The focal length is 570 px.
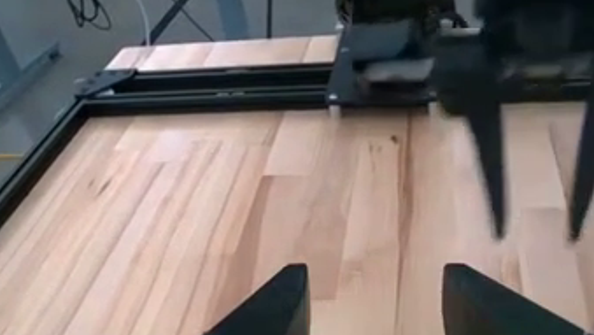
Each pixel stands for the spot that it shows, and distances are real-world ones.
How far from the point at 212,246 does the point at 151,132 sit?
0.721 feet

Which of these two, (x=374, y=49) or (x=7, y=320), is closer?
(x=374, y=49)

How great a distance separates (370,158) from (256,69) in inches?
8.86

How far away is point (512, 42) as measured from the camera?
0.248 metres

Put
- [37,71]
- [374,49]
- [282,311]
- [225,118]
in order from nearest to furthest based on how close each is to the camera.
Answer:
1. [282,311]
2. [374,49]
3. [225,118]
4. [37,71]

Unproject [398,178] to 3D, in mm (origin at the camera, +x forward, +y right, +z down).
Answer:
(530, 96, 10)

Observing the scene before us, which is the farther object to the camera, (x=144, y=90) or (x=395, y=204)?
(x=144, y=90)

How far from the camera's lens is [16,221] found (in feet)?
1.871

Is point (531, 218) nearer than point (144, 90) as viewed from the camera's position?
Yes

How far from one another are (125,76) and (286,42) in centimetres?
21.5

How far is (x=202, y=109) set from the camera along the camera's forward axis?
2.239 feet

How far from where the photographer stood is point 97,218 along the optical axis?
0.555m

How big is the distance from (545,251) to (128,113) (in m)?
0.500

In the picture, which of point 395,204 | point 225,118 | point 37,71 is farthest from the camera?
point 37,71

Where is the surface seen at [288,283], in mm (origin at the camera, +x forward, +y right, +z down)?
(95, -1, 19)

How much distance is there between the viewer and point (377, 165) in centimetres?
55.0

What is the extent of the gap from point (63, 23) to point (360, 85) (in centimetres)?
315.1

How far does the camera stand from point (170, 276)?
477mm

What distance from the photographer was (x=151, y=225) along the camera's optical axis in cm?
53.3

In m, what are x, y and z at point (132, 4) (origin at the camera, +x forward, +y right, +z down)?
(3.392, -0.951, -0.942)

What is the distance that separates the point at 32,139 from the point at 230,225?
2.195 metres

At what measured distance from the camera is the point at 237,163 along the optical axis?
588 millimetres

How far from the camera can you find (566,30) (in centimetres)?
23.6
